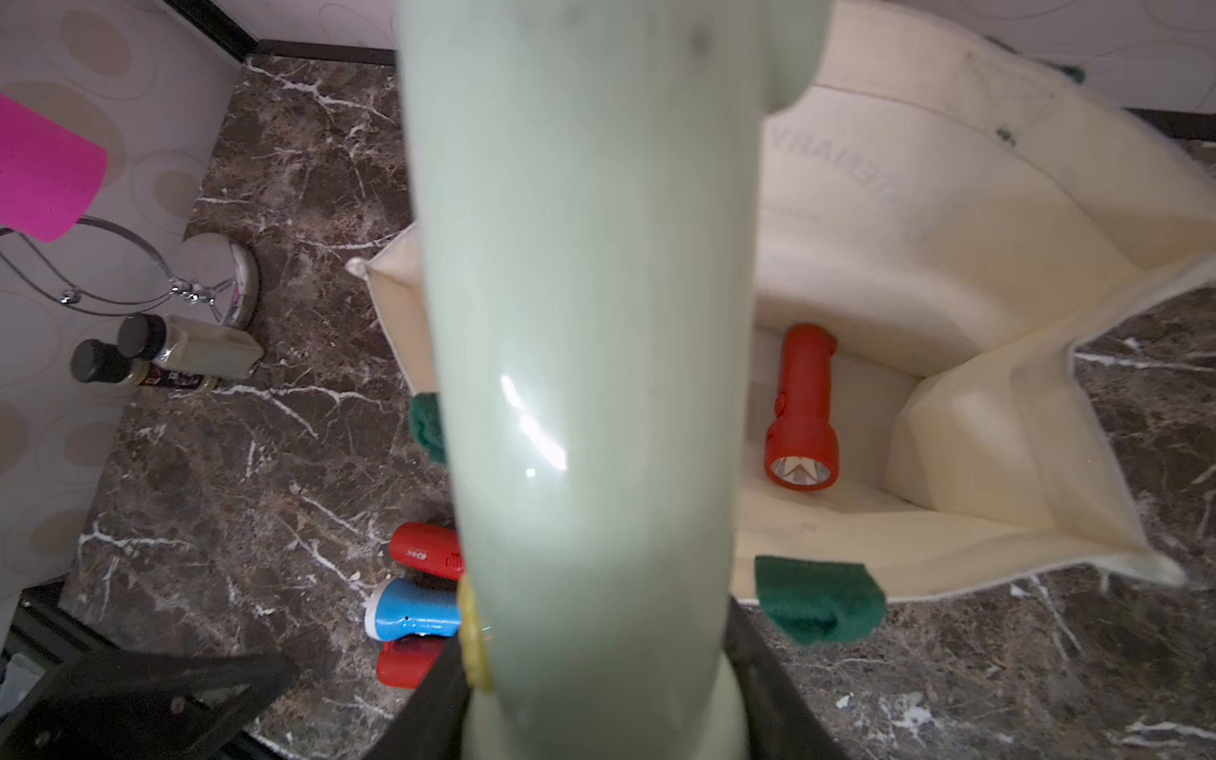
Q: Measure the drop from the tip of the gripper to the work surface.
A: The tips are 28.4 centimeters up.
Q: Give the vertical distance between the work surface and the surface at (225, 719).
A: It's 22.3 centimeters up.
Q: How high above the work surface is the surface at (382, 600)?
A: Its height is 4.3 centimeters.
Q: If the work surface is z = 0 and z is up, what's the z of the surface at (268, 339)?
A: Its height is 0.0 centimeters.
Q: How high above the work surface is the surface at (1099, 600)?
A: Its height is 0.0 centimeters.
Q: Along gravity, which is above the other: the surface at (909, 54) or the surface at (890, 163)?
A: It's the surface at (909, 54).
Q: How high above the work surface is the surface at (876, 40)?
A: Its height is 21.0 centimeters.
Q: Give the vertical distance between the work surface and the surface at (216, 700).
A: It's 22.4 centimeters up.
